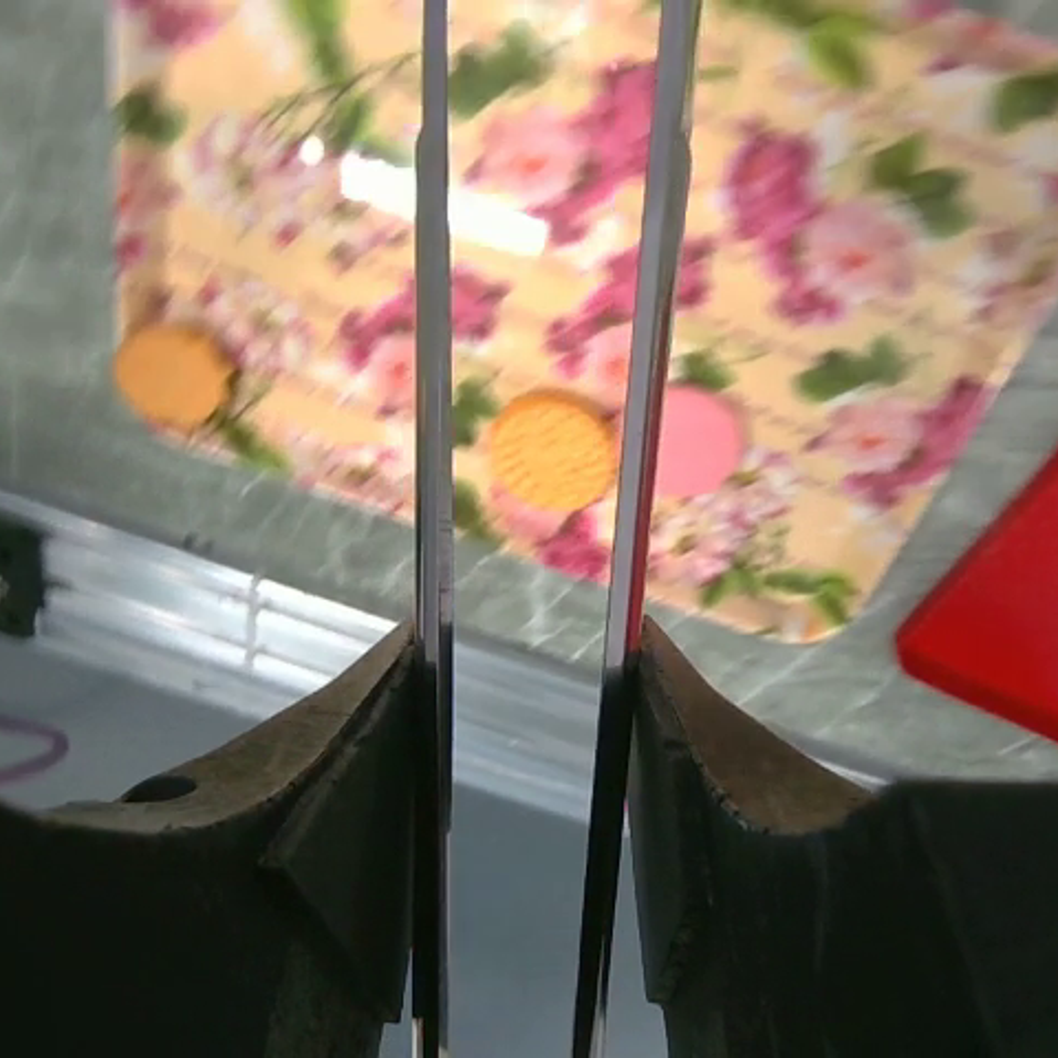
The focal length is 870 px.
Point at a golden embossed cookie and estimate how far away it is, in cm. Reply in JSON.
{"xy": [552, 446], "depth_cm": 31.3}
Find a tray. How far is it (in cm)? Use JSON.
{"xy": [913, 166], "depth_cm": 25.7}
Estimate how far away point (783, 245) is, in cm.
27.5
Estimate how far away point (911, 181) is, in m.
0.259
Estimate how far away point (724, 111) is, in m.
0.257
